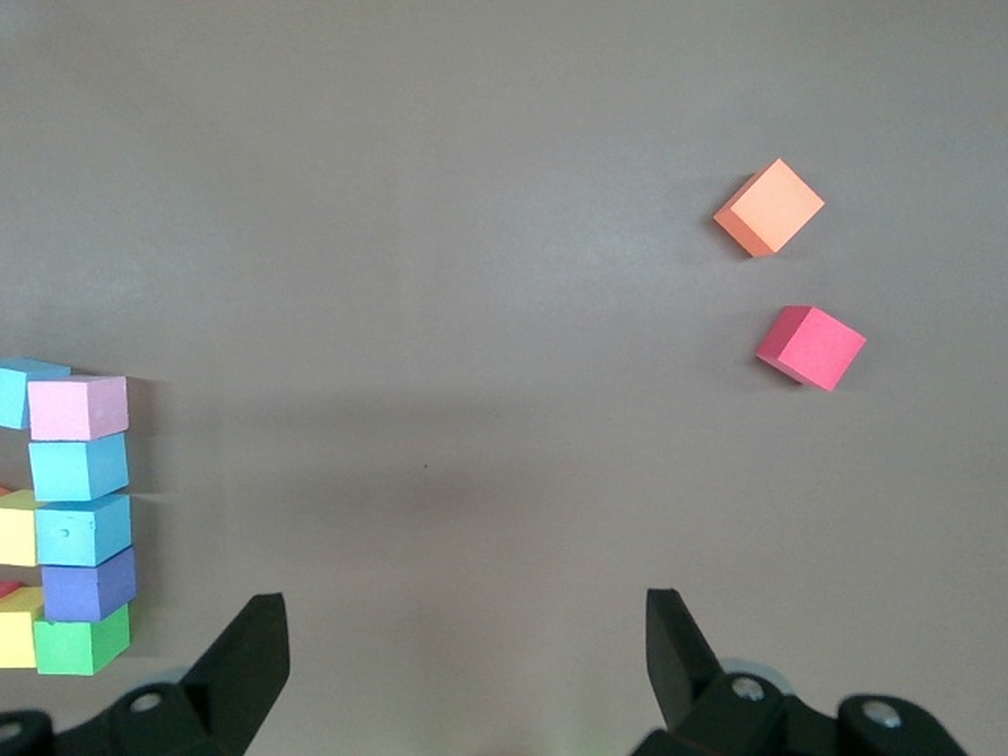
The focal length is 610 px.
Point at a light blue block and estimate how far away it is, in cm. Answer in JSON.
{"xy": [71, 471], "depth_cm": 61.3}
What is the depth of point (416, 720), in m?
0.69
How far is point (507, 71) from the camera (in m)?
0.60
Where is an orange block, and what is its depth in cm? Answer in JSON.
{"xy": [775, 203], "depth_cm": 55.2}
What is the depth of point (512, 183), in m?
0.62
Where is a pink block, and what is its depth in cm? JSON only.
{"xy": [807, 345], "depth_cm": 56.9}
